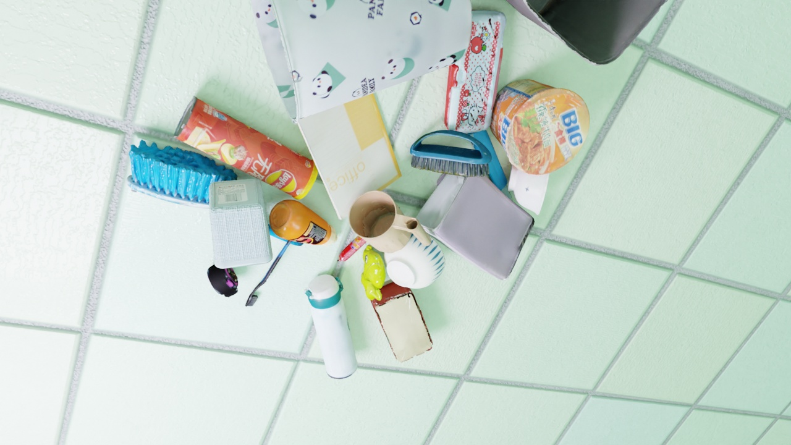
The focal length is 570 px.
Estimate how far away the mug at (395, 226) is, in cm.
96.6
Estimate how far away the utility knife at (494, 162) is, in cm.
105.1
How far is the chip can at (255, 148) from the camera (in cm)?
88.6
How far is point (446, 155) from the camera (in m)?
0.931
